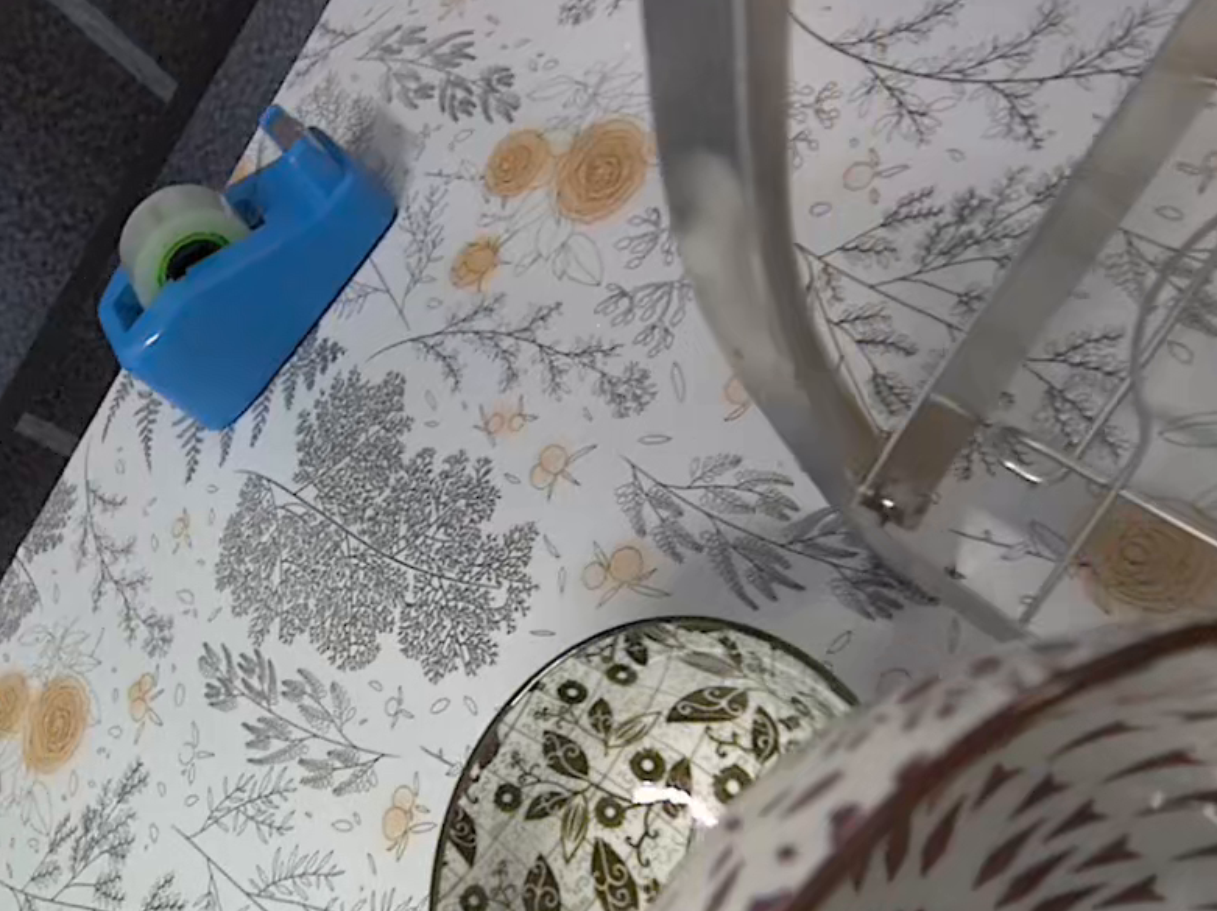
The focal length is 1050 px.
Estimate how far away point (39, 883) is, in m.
0.42
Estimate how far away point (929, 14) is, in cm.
32.1
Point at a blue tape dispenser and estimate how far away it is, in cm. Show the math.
Position in the image: (246, 287)
Endpoints: (137, 380), (329, 135)
Size in the image = √((329 - 137)² + (380 - 135)²) = 311 px
Physical size ≈ 11.6 cm
Distance from the camera = focal length · physical size / size in the image = 1050 · 11.6 / 311 = 39.2 cm
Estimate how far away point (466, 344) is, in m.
0.38
